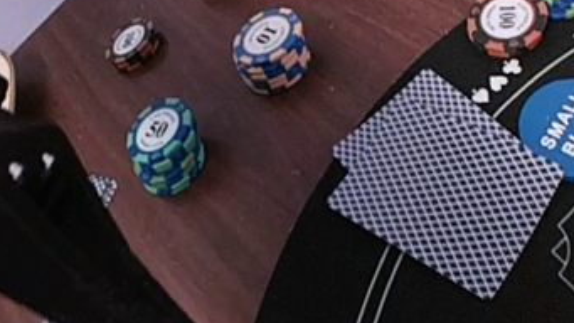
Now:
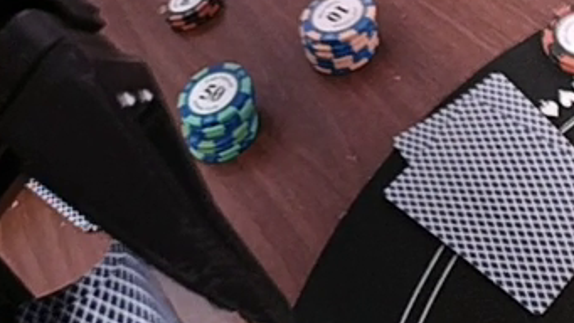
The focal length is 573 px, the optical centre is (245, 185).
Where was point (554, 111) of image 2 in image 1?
[485, 98]
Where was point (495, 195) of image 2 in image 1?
[434, 189]
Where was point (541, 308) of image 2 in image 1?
[490, 293]
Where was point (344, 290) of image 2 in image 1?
[299, 301]
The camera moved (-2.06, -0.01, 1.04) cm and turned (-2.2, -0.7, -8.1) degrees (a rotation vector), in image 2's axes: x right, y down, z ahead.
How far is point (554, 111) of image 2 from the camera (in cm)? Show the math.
In image 1: (485, 98)
Lens distortion: too large to triangulate
Depth ≈ 22.6 cm
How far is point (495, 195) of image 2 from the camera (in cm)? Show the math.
In image 1: (434, 189)
Lens distortion: too large to triangulate
Depth ≈ 21.8 cm
